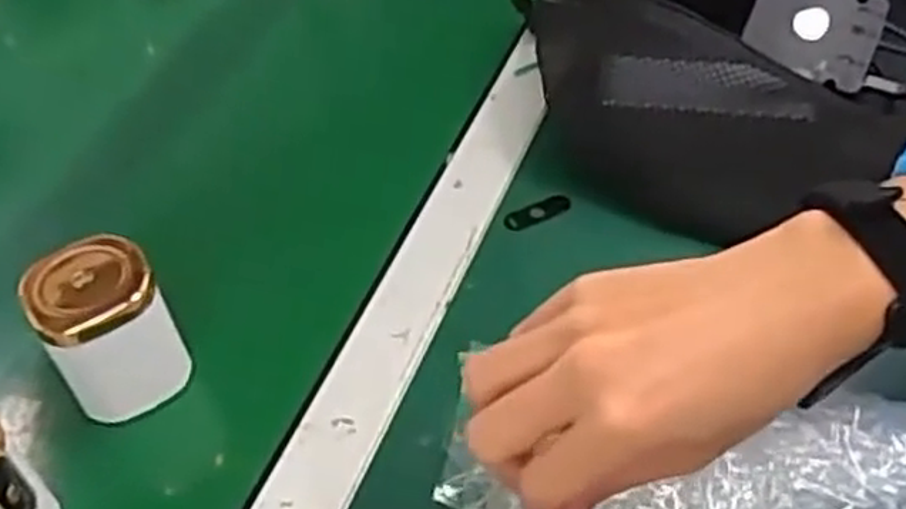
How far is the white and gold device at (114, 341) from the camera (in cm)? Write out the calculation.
Edges: (65, 246), (148, 413)
True size ~ 9.0 cm
Apparent size = sqrt((148 - 65)**2 + (413 - 246)**2) = 186 px
Focal length ~ 980 px
Depth = focal length * true size / apparent size = 980 * 9.0 / 186 = 47.4 cm
